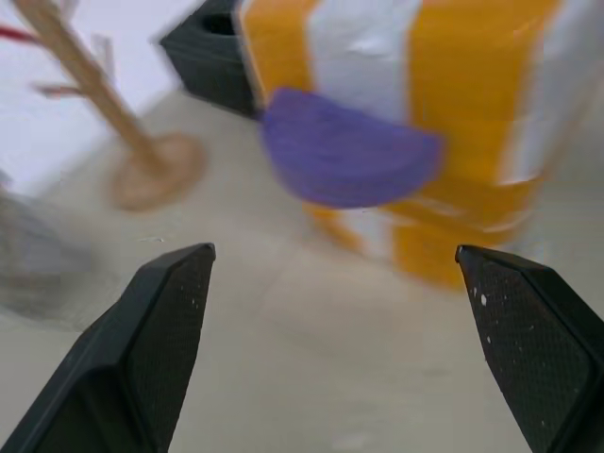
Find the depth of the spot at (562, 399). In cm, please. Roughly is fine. 6 centimetres, roughly.
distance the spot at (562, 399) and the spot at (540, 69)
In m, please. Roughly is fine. roughly 0.11 metres
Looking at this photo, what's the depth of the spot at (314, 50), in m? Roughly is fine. Looks like 0.17 metres.
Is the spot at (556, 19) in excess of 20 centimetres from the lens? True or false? false
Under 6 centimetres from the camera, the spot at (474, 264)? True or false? false
